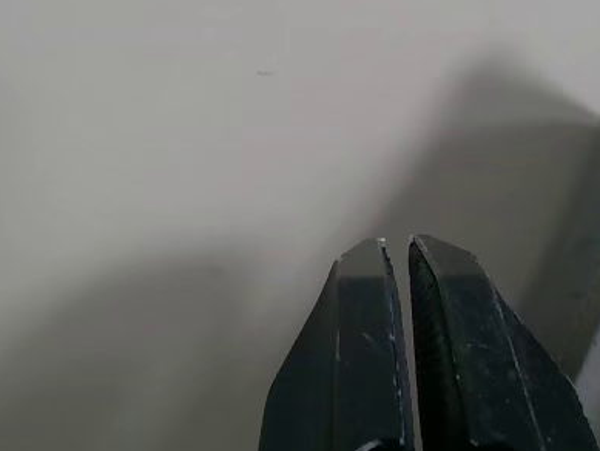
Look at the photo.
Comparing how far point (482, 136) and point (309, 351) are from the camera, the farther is point (482, 136).
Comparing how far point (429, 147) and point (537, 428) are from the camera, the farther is point (429, 147).
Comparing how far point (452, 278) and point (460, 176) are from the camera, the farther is point (460, 176).
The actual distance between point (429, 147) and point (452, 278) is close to 0.09 m.
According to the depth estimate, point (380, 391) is 0.06 m from the camera.
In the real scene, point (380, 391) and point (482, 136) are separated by 0.12 m, point to point.
